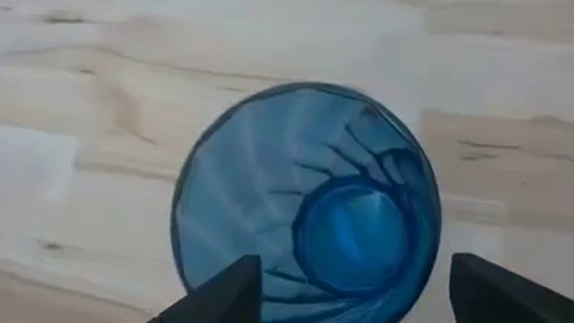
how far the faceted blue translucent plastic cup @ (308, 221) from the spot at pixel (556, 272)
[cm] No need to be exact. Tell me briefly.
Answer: Approximately 15 centimeters.
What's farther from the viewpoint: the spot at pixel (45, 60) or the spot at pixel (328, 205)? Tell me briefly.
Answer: I'd go with the spot at pixel (45, 60).
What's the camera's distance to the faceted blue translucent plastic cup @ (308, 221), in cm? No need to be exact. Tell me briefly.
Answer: Roughly 16 centimeters from the viewpoint.
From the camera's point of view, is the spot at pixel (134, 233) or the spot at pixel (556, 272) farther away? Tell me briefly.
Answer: It's the spot at pixel (134, 233).
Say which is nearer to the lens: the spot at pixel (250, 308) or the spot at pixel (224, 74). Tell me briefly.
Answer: I'd say the spot at pixel (250, 308).
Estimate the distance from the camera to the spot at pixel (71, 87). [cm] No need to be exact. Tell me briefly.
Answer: Its depth is about 34 centimeters.
